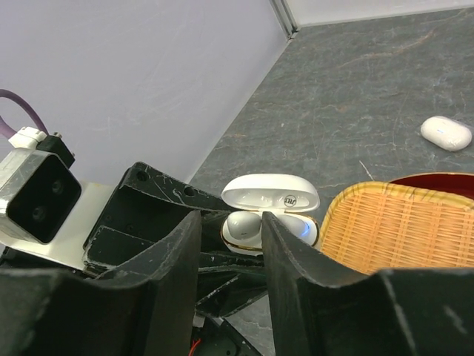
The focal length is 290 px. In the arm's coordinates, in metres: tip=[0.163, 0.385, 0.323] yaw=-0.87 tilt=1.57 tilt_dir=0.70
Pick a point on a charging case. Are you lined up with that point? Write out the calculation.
Charging case: at (286, 194)
Spot straight below the gripper: (242, 227)
Gap right in the image ≈ 0.027 m
Gap up in the image ≈ 0.012 m
Image right, in the arm's axes = (cos(yaw), sin(yaw)) = (cos(-0.87), sin(-0.87)) = (0.645, -0.764)
Image up, in the arm's axes = (-sin(yaw), cos(yaw)) = (0.764, 0.645)
Move = gap right * image right + gap up * image up = 0.027 * (0.645, -0.764) + 0.012 * (0.764, 0.645) = (0.027, -0.013) m
New position = tip + move = (0.163, 0.385) + (0.027, -0.013) = (0.190, 0.372) m
Distance to move = sqrt(0.027^2 + (-0.013)^2) = 0.030 m
Lined up (within 0.02 m)? 0.030 >= 0.02, so no
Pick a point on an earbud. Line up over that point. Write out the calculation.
Earbud: at (244, 224)
Spot straight below the gripper: (242, 227)
Gap right in the image ≈ 0.002 m
Gap up in the image ≈ 0.002 m
Image right, in the arm's axes = (cos(yaw), sin(yaw)) = (cos(-0.87), sin(-0.87)) = (0.645, -0.764)
Image up, in the arm's axes = (-sin(yaw), cos(yaw)) = (0.764, 0.645)
Move = gap right * image right + gap up * image up = 0.002 * (0.645, -0.764) + 0.002 * (0.764, 0.645) = (0.003, 0.000) m
New position = tip + move = (0.163, 0.385) + (0.003, 0.000) = (0.166, 0.385) m
Distance to move = sqrt(0.003^2 + 0.000^2) = 0.003 m
Lined up already (within 0.02 m)? 0.003 < 0.02, so yes
